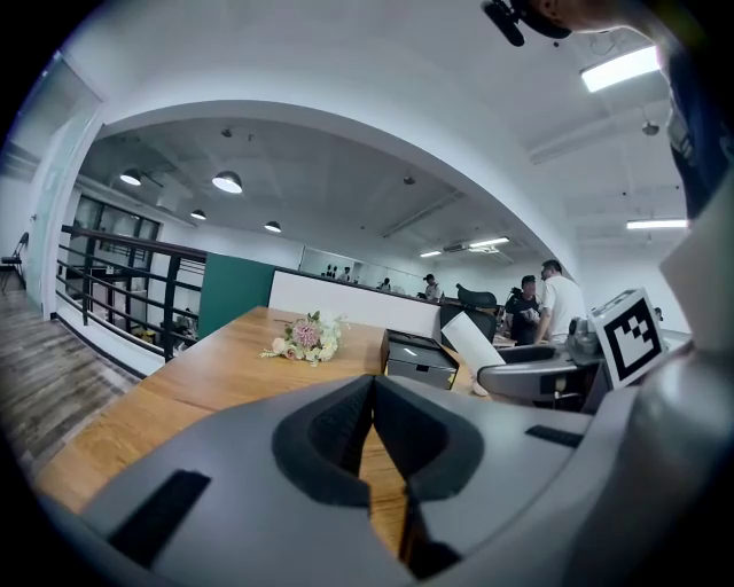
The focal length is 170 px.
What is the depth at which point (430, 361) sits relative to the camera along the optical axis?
45.2 centimetres

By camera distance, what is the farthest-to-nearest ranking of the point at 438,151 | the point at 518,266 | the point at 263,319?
the point at 518,266
the point at 438,151
the point at 263,319

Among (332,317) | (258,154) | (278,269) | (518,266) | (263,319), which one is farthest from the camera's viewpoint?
(518,266)

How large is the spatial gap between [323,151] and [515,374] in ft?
12.519

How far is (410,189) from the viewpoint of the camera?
3415 mm

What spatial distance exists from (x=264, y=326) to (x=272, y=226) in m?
4.992

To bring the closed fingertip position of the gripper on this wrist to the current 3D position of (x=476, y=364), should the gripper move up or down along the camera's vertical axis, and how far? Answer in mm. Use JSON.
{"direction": "down", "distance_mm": 26}

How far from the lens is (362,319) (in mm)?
1012

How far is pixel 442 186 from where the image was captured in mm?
3048

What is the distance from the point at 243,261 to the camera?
32.47 inches

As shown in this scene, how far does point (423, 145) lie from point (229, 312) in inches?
71.16

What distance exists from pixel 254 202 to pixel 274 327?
5552mm

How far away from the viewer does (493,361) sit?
15.9 cm

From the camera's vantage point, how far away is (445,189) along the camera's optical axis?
312.3 centimetres

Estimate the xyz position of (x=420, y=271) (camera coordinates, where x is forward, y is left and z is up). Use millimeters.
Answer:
(5931, -1793, 749)

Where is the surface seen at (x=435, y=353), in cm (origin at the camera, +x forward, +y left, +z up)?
(52.8, -21.5, -20.1)

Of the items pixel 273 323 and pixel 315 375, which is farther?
pixel 273 323

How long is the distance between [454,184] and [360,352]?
5.586 ft

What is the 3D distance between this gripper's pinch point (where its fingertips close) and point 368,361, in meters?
0.436

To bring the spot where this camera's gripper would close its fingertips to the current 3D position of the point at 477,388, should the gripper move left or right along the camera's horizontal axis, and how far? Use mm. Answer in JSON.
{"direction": "right", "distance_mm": 293}

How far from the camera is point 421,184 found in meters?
3.152

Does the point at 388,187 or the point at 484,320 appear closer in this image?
the point at 484,320

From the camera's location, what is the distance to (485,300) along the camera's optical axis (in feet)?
3.748

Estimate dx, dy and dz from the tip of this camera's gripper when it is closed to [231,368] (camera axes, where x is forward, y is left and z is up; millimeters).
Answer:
(176, 295, -105)

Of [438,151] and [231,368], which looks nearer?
[231,368]

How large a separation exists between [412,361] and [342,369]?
0.185 m

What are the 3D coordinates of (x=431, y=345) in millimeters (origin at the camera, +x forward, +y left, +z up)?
(580, -221, -190)
